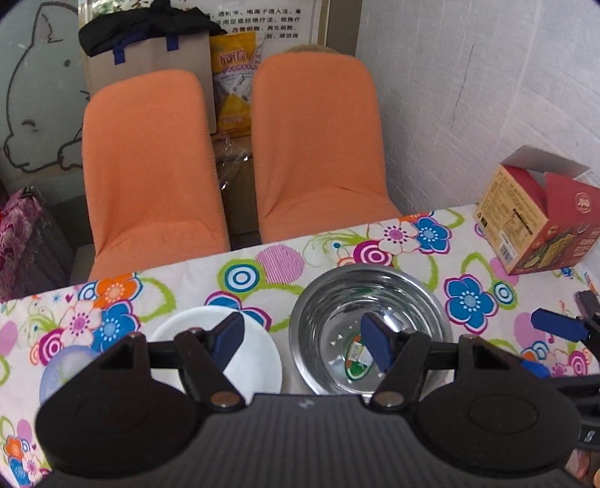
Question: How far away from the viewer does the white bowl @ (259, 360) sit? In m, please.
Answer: 0.215

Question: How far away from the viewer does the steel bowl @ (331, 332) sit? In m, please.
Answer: 0.250

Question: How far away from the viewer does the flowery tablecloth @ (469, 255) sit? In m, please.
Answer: 0.352

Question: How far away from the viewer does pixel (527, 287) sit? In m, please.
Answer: 0.317

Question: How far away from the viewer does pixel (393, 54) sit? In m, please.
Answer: 0.756

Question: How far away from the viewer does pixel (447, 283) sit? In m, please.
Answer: 0.318

